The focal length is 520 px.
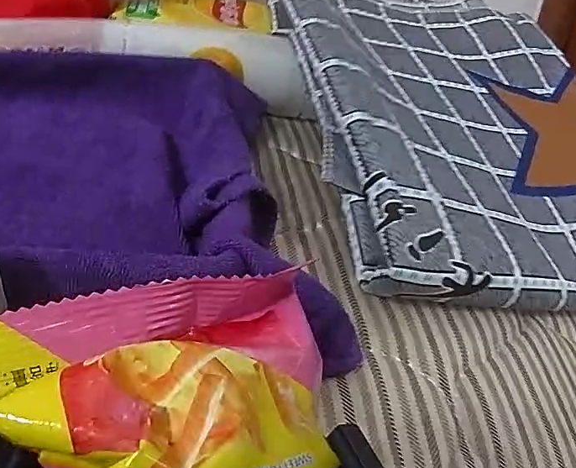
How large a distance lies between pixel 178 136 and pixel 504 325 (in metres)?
0.193

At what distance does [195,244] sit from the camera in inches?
8.17

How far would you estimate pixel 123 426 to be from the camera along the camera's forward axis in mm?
82

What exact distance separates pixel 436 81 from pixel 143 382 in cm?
32.4

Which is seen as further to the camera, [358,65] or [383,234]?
[358,65]

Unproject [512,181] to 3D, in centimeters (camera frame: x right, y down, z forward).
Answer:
(14.1, -3.5, 30.2)

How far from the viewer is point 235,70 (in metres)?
0.329

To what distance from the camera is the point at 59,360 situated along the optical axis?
0.304ft

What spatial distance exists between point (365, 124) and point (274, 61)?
4.77 inches

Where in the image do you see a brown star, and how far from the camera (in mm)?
(571,139), 342 mm

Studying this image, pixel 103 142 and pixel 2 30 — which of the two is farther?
pixel 2 30

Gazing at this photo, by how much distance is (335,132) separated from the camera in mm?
264

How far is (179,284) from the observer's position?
116 millimetres

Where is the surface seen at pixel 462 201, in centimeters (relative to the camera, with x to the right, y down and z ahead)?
(8.8, -1.8, 25.0)

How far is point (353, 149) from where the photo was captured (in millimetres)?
240

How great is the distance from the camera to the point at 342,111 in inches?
9.91

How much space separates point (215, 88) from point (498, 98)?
0.705ft

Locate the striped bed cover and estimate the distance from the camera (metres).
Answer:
[550,441], 0.188 metres

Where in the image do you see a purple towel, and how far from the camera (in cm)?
[4, 164], 24.0 cm
